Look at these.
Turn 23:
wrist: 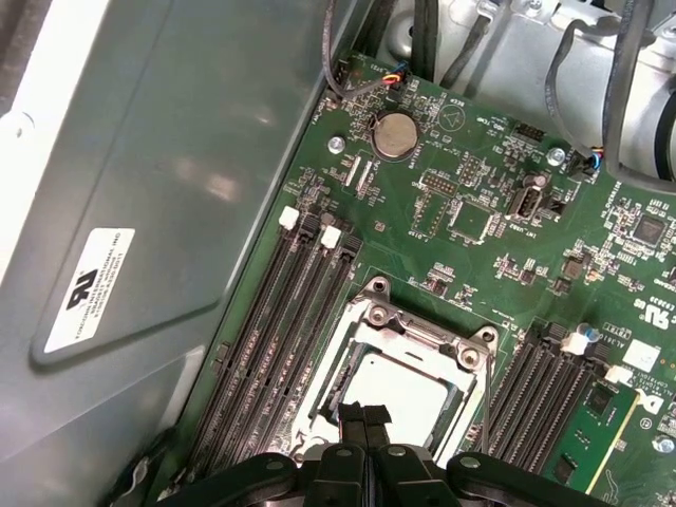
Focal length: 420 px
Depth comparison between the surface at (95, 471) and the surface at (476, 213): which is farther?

surface at (476, 213)

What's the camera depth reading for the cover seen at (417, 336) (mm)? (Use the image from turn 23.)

192

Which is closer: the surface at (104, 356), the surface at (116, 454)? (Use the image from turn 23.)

surface at (104, 356)

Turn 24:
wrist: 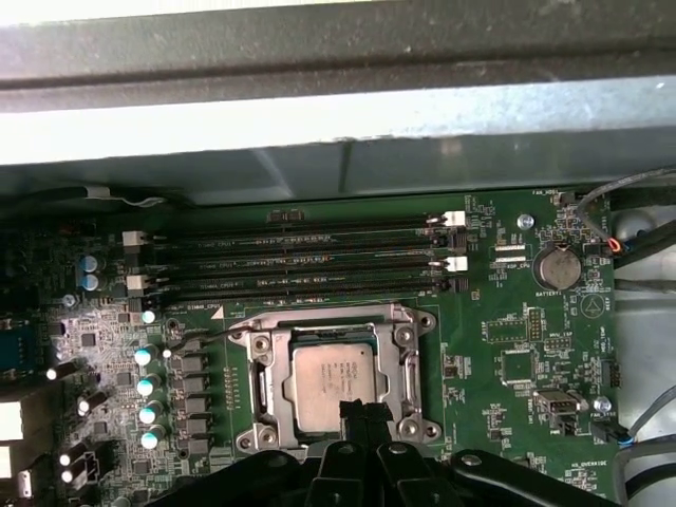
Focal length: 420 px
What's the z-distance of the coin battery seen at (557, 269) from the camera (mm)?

202

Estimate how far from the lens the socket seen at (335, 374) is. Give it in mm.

201

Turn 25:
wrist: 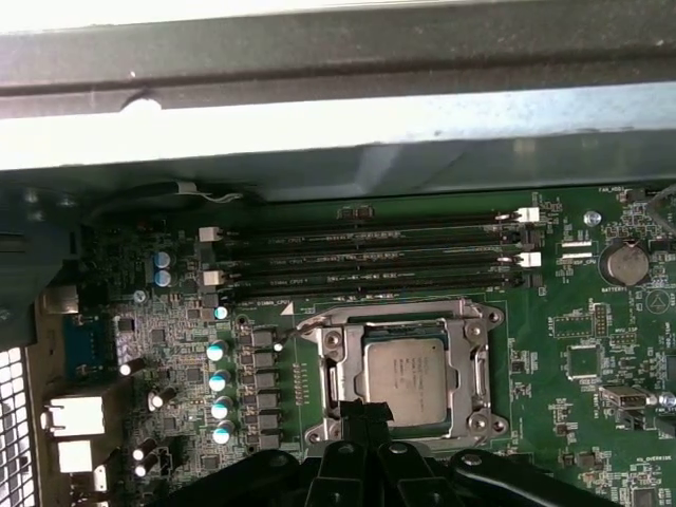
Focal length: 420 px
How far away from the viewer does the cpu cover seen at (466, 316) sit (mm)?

207

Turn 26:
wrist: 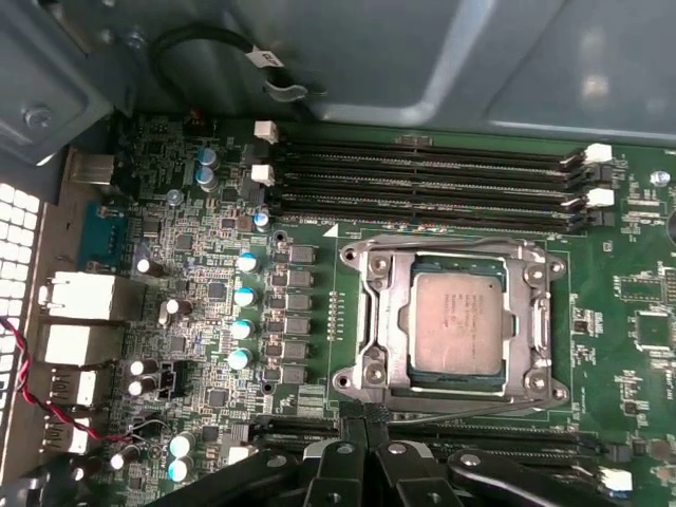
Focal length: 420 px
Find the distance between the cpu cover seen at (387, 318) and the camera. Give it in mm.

179

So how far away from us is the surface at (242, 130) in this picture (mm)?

198

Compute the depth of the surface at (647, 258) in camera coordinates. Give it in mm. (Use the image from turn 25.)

204

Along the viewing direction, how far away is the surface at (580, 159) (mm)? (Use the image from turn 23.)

182

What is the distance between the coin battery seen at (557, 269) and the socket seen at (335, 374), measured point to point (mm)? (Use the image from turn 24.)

119

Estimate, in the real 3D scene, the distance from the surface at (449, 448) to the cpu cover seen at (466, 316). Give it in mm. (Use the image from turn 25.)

68

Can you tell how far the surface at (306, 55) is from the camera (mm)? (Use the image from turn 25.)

57

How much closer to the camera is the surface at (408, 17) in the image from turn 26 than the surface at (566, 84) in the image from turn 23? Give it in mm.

64

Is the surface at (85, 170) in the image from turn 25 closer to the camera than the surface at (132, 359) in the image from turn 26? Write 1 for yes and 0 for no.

1

